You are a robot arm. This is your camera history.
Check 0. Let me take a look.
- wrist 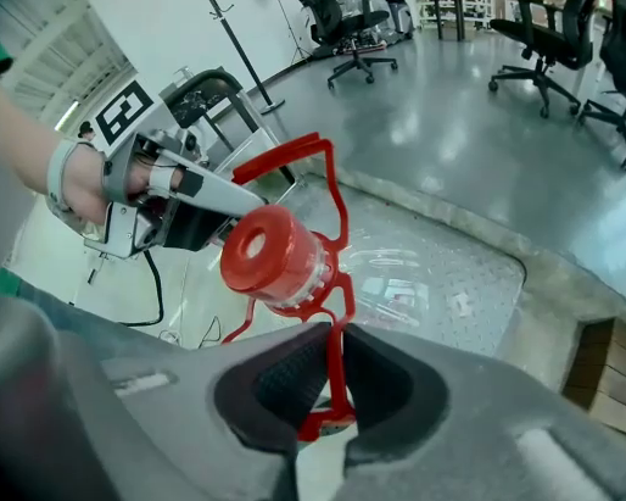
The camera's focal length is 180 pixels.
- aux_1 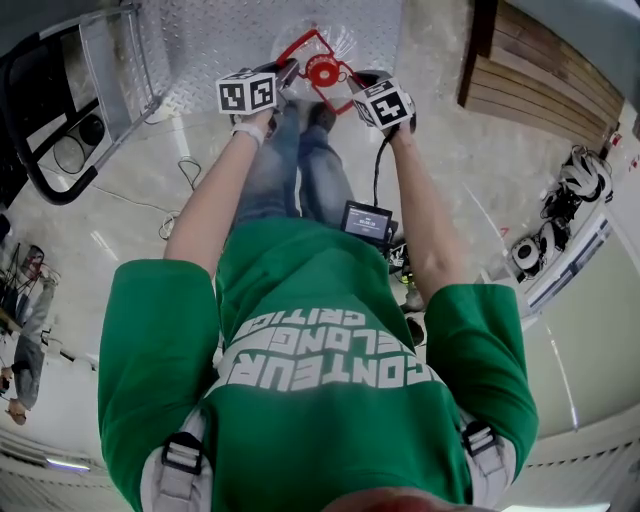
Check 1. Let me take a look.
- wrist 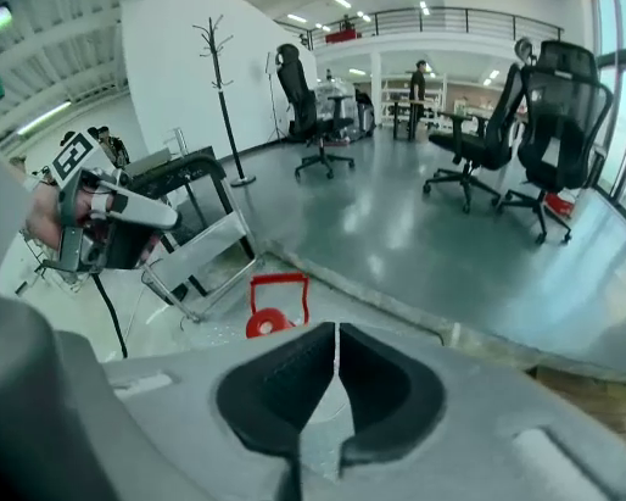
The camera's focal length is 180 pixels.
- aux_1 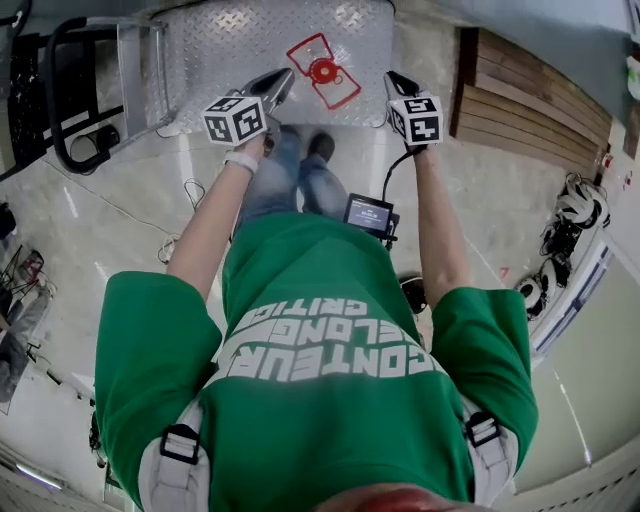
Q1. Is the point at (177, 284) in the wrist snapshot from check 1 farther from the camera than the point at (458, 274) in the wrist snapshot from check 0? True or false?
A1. true

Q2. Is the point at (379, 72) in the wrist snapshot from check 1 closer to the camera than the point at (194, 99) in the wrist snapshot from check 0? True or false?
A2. false

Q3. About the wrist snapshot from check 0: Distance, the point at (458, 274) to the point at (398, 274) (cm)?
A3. 19.5 cm

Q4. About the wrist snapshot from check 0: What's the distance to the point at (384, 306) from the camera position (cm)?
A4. 53.9 cm

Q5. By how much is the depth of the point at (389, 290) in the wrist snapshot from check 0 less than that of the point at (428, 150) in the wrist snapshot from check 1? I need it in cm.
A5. 163.8 cm

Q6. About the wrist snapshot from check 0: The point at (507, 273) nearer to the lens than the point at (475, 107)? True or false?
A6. true

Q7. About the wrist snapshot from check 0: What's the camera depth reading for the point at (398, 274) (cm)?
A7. 55.8 cm

